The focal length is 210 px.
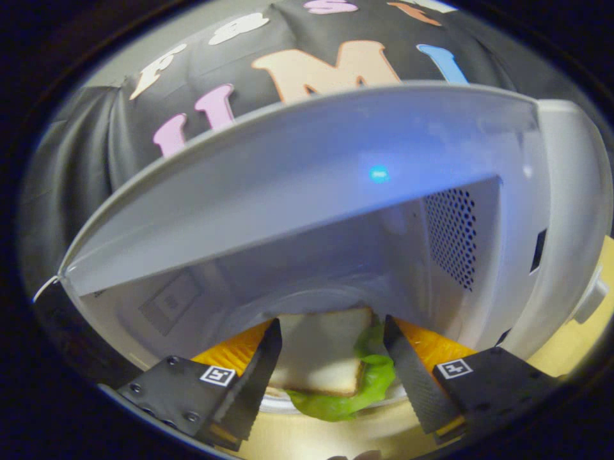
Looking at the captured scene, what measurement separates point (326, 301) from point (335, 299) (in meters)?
0.013

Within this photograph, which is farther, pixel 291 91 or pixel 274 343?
pixel 291 91

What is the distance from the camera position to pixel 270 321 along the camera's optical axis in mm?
144

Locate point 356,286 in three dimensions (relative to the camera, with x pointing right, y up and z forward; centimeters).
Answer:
(7.3, -9.7, 29.0)

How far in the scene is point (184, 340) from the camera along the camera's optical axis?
0.624 ft

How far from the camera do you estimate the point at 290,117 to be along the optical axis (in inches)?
1.80

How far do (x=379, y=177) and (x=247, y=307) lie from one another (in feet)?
1.048

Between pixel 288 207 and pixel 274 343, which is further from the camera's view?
pixel 274 343

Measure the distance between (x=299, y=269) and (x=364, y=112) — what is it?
32.2 cm

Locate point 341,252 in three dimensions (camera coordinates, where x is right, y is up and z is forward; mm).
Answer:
(58, -42, 341)

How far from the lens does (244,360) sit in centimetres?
8.7

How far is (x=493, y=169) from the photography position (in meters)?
0.045

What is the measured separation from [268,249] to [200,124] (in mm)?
457

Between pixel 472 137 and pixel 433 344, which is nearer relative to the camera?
pixel 472 137

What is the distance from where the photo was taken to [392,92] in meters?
0.040

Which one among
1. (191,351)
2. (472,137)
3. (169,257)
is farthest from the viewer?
(191,351)

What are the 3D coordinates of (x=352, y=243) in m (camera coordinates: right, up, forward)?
(0.077, -0.026, 0.338)

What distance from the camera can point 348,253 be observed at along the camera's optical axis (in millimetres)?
341

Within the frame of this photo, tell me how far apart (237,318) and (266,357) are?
8.01 inches

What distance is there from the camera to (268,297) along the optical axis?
1.044 ft

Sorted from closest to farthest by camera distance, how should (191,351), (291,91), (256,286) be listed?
(191,351), (256,286), (291,91)

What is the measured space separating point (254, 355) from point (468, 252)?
134mm

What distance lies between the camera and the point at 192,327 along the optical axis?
0.220 metres
